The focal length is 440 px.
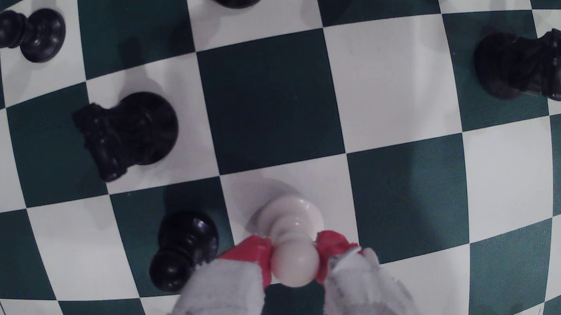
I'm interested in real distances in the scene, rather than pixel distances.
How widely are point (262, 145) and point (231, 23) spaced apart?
37 millimetres

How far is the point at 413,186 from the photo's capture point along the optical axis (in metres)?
0.128

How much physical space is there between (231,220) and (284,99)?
3.9cm

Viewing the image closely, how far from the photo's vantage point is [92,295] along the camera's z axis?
137 millimetres

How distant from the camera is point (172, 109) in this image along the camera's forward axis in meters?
0.125

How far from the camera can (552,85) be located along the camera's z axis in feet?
0.286

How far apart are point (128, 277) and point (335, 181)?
75mm

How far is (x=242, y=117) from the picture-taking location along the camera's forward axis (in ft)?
0.413

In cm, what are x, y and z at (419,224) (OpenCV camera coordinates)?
(4.3, 2.1, 13.0)

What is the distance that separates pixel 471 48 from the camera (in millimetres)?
120

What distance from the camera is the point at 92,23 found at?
0.122m

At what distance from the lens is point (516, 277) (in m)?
0.132

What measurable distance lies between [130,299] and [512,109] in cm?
14.2

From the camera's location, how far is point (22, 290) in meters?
0.139

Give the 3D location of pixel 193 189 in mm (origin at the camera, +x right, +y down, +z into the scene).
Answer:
(-26, 10, 130)

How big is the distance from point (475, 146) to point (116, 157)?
102 mm

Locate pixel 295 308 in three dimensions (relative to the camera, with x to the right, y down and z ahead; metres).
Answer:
(0.005, 0.049, 0.135)

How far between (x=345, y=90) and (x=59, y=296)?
12.5cm
